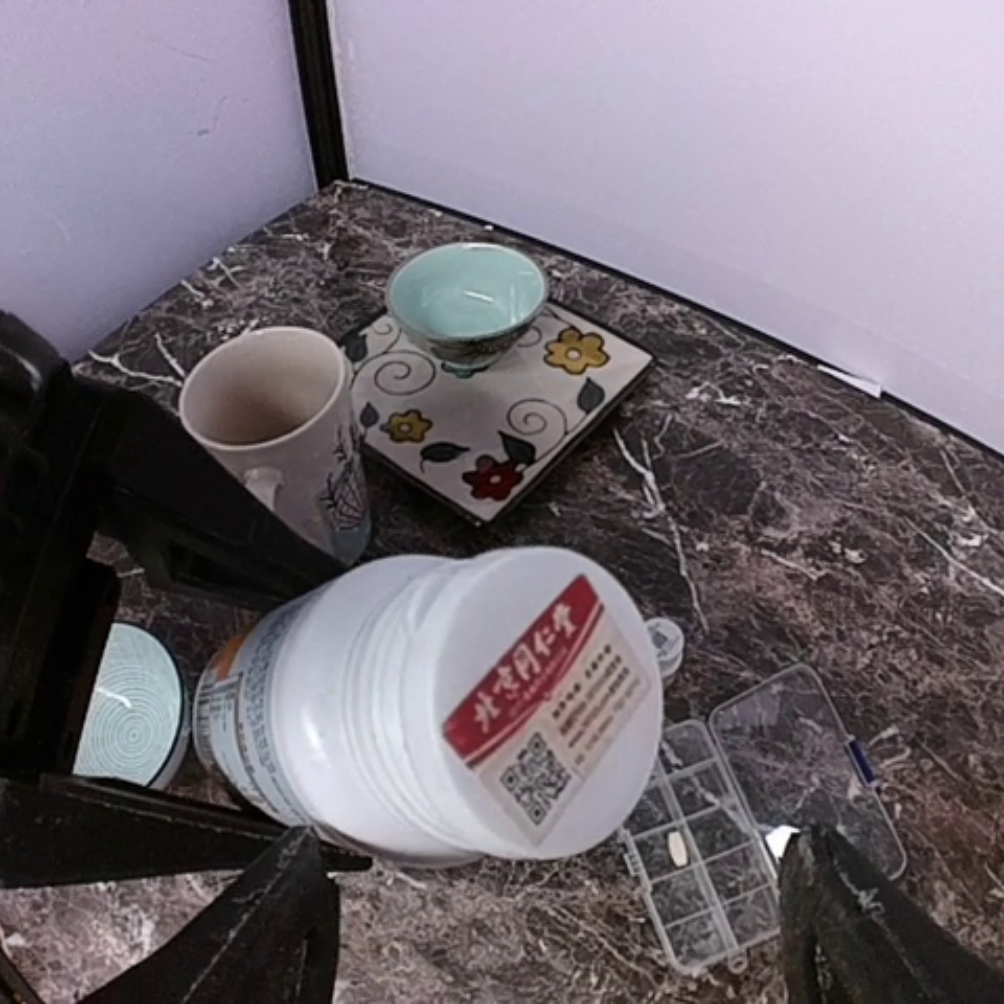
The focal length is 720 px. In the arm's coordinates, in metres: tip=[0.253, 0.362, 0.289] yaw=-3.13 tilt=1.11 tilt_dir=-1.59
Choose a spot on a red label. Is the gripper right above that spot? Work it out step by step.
Red label: pixel (523, 678)
Going straight down, the gripper lands at: (560, 867)
Error right in the picture: about -0.006 m
Error up in the picture: about 0.017 m
Picture right, in the arm's axes = (cos(yaw), sin(yaw)) = (cos(-3.13), sin(-3.13)) = (-1.000, -0.012)
Picture up, in the arm's axes = (-sin(yaw), cos(yaw)) = (0.012, -1.000)
Move = error right * picture right + error up * picture up = -0.006 * (-1.000, -0.012) + 0.017 * (0.012, -1.000) = (0.006, -0.017) m
New position = tip + move = (0.253, 0.362) + (0.006, -0.017) = (0.259, 0.345) m
Distance to move = sqrt(0.006^2 + (-0.017)^2) = 0.018 m
Lined up (within 0.02 m)? 0.018 < 0.02, so yes
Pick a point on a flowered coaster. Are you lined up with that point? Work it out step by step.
Flowered coaster: pixel (477, 438)
Going straight down, the gripper lands at: (560, 867)
Error right in the picture: about -0.041 m
Error up in the picture: about 0.328 m
Picture right, in the arm's axes = (cos(yaw), sin(yaw)) = (cos(-3.13), sin(-3.13)) = (-1.000, -0.012)
Picture up, in the arm's axes = (-sin(yaw), cos(yaw)) = (0.012, -1.000)
Move = error right * picture right + error up * picture up = -0.041 * (-1.000, -0.012) + 0.328 * (0.012, -1.000) = (0.045, -0.328) m
New position = tip + move = (0.253, 0.362) + (0.045, -0.328) = (0.298, 0.034) m
Distance to move = sqrt(0.045^2 + (-0.328)^2) = 0.331 m
Lined up (within 0.02 m)? 0.331 >= 0.02, so no
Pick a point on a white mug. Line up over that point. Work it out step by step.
White mug: pixel (268, 402)
Going straight down, the gripper lands at: (560, 867)
Error right in the picture: about -0.156 m
Error up in the picture: about 0.267 m
Picture right, in the arm's axes = (cos(yaw), sin(yaw)) = (cos(-3.13), sin(-3.13)) = (-1.000, -0.012)
Picture up, in the arm's axes = (-sin(yaw), cos(yaw)) = (0.012, -1.000)
Move = error right * picture right + error up * picture up = -0.156 * (-1.000, -0.012) + 0.267 * (0.012, -1.000) = (0.159, -0.265) m
New position = tip + move = (0.253, 0.362) + (0.159, -0.265) = (0.412, 0.097) m
Distance to move = sqrt(0.159^2 + (-0.265)^2) = 0.309 m
Lined up already (within 0.02 m)? 0.309 >= 0.02, so no
